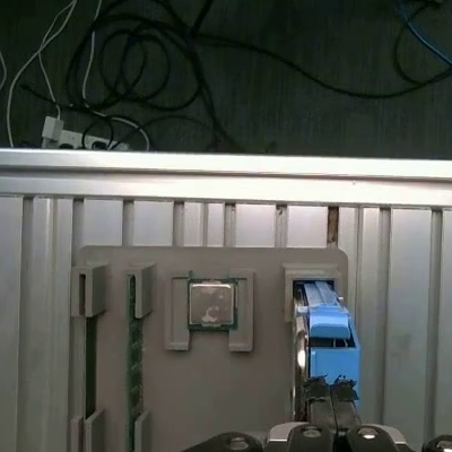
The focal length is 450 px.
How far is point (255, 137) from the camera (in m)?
1.124
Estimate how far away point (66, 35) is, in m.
1.149
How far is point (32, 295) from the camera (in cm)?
34.3
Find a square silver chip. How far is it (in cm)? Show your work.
Location: (210, 295)
Edges: (212, 280), (212, 328)
Size in pixels = 328 − 280 = 48 px
Real size ≈ 3.5 cm
Distance = focal length × real size ÷ size in pixels = 450 × 3.5 ÷ 48 = 32.8 cm
